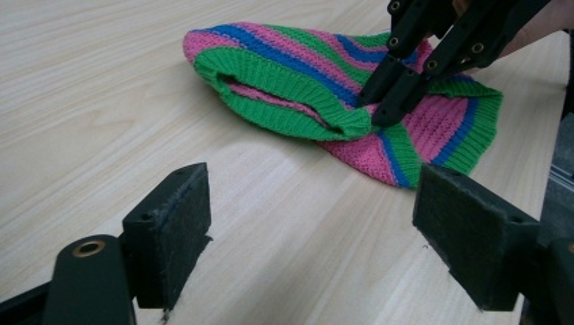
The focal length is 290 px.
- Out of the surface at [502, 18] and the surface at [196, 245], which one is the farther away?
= surface at [502, 18]
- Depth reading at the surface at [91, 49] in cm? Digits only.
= 21.8
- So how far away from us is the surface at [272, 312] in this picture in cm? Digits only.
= 13.1
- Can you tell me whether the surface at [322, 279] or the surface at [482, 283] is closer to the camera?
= surface at [482, 283]
